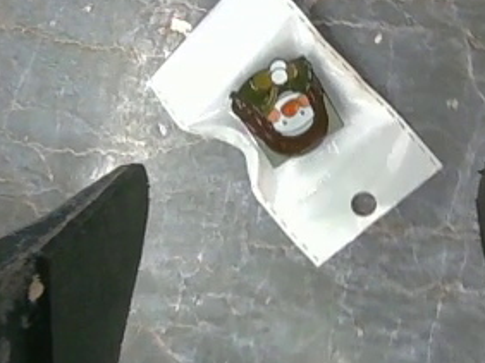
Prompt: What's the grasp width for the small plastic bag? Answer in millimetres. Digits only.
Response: 45

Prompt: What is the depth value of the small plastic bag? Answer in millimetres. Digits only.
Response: 200

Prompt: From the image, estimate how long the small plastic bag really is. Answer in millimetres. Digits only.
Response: 83

